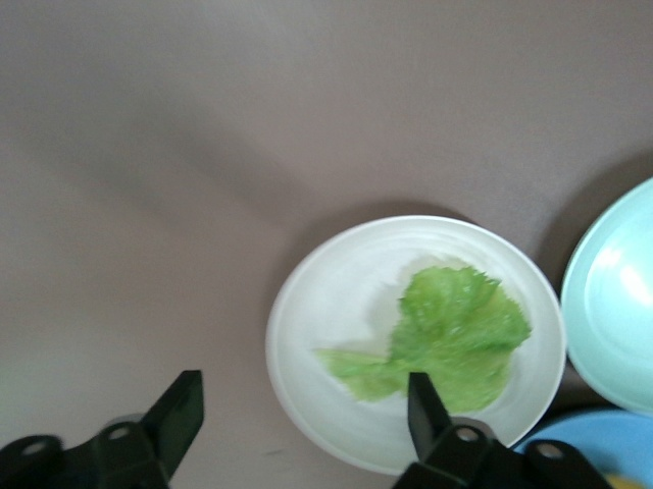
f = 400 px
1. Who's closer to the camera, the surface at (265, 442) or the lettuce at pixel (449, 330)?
lettuce at pixel (449, 330)
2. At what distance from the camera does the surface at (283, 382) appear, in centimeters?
33.0
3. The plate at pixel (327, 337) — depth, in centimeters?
33.5
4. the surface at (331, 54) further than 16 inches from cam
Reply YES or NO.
NO
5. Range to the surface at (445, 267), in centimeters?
30.7
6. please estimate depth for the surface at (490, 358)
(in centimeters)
31.8
